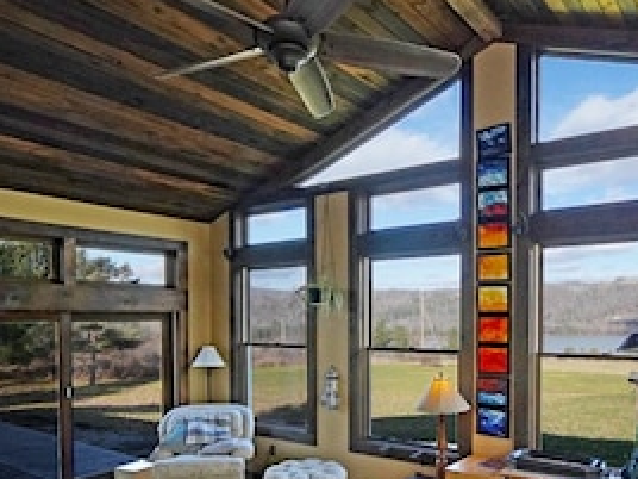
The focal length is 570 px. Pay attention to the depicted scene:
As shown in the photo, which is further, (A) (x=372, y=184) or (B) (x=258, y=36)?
(A) (x=372, y=184)

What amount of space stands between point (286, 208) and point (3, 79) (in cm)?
266

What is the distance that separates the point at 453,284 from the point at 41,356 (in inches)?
148

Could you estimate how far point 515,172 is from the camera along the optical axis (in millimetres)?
4449

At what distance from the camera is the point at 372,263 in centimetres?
545

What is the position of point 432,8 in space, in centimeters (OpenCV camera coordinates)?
(86, -159, 428)

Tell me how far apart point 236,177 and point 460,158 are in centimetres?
233

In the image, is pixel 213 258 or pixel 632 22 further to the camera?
pixel 213 258

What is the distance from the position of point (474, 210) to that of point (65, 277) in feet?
12.2

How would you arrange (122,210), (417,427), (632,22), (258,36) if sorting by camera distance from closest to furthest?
(258,36)
(632,22)
(417,427)
(122,210)

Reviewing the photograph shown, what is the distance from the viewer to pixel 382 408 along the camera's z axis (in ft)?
16.9

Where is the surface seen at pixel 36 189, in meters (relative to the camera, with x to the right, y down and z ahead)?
(-2.33, -0.35, 5.52)

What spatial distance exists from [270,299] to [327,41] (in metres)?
3.90

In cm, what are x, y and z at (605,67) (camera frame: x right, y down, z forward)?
(215, -124, 417)

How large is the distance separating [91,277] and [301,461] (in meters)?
2.66

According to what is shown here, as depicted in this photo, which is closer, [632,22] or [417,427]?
[632,22]

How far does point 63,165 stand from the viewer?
524cm

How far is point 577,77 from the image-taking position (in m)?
4.31

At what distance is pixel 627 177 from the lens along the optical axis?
157 inches

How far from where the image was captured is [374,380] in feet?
17.3

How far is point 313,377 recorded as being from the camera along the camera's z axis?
220 inches

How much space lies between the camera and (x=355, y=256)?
17.9 feet

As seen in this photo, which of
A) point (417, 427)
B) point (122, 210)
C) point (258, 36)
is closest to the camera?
point (258, 36)
